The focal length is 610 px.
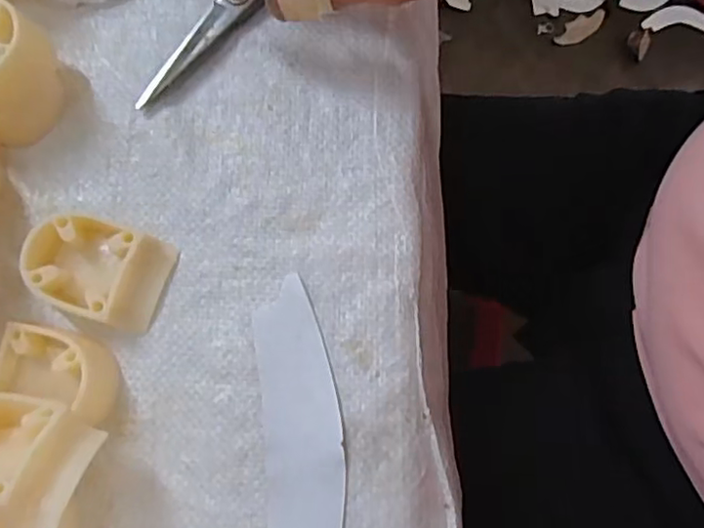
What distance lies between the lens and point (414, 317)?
288mm

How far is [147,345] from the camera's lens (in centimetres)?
28.8

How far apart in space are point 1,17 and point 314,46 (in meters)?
0.148

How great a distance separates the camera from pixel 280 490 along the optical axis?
0.873ft

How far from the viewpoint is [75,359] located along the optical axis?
268 millimetres

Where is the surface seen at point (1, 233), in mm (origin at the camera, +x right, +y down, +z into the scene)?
(-173, -15, 304)

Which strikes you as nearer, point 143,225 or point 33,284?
point 33,284

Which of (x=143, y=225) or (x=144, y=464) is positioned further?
(x=143, y=225)

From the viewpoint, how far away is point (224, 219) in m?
0.300

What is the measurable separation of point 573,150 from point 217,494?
1.064 feet

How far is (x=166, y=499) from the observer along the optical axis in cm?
27.0

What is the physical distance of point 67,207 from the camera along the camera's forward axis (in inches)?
12.13

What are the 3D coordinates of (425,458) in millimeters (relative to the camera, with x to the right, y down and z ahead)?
(33, 89, 275)

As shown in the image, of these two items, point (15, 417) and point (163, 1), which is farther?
point (163, 1)

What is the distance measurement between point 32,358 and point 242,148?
0.138m

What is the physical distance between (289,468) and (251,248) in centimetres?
10.4

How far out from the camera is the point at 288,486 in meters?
0.266

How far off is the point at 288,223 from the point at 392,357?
0.082 meters

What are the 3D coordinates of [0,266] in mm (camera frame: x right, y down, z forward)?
(-172, 2, 301)

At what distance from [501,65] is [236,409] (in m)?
1.009

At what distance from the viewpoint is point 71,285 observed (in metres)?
0.290
